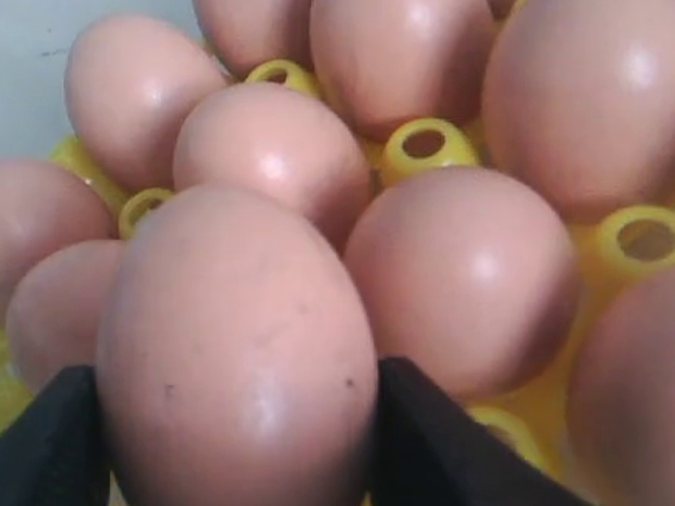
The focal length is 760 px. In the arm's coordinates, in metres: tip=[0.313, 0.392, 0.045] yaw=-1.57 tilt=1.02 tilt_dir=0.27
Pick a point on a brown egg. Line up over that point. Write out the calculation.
Brown egg: at (237, 384)
Going straight down, the gripper lands at: (235, 421)
Error right in the image ≈ 0.010 m
Error up in the image ≈ -0.005 m (measured in the arm's xy plane; from this camera angle, the point appears above the landing spot)
Image right, in the arm's axes = (cos(yaw), sin(yaw)) = (cos(-1.57), sin(-1.57)) = (0.001, -1.000)
Image up, in the arm's axes = (-sin(yaw), cos(yaw)) = (1.000, 0.001)
Move = error right * image right + error up * image up = 0.010 * (0.001, -1.000) + (-0.005) * (1.000, 0.001) = (-0.005, -0.010) m
New position = tip + move = (0.313, 0.392) + (-0.005, -0.010) = (0.308, 0.382) m
Distance to move = sqrt((-0.005)^2 + (-0.010)^2) = 0.011 m
Already lined up (within 0.02 m)? 0.011 < 0.02, so yes
